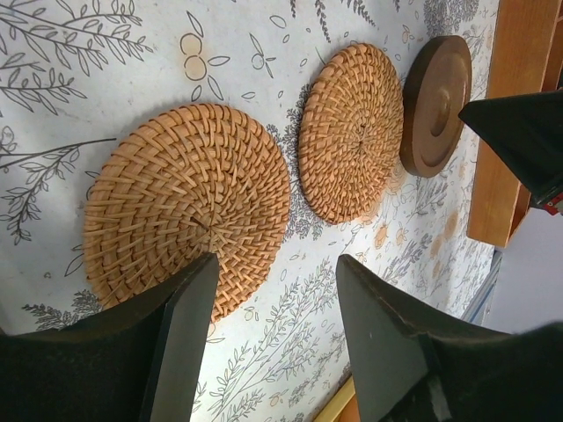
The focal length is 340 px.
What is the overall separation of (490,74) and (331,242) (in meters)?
0.286

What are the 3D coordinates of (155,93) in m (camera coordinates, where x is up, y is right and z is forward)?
(0.043, -0.045, 0.120)

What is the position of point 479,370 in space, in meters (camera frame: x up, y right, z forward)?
(-0.022, 0.027, 0.047)

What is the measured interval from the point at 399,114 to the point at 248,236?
14.7 cm

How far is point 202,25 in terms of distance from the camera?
4.95 inches

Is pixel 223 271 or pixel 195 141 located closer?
pixel 195 141

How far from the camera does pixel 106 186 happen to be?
0.110 m

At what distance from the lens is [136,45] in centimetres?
11.2

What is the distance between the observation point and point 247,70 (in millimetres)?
145

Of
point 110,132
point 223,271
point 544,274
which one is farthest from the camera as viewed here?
point 544,274

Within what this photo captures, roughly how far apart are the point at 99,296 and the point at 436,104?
0.263 meters

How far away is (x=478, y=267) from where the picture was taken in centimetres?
58.5

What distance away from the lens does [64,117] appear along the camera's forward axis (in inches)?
4.04

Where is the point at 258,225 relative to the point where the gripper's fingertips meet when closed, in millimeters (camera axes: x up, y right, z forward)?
(14, -9, 16)

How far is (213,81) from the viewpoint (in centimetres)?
13.5

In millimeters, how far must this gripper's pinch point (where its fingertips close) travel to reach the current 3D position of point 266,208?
28

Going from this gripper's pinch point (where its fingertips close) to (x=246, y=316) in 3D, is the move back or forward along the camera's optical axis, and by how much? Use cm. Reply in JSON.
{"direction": "forward", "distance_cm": 3.7}

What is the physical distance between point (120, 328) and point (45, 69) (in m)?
0.079

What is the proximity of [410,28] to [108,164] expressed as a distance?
8.44 inches

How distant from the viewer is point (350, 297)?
117mm

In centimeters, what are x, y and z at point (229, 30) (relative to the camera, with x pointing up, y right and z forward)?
(7.3, -2.2, 13.4)

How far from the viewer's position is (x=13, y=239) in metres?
0.102

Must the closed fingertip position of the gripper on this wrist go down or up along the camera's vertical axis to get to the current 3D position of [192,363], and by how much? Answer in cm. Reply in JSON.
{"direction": "down", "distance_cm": 2.8}

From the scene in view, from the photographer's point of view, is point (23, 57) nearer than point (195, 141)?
Yes

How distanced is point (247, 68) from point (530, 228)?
27.42 inches

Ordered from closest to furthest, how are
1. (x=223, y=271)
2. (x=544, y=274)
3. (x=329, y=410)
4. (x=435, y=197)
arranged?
(x=223, y=271) → (x=329, y=410) → (x=435, y=197) → (x=544, y=274)
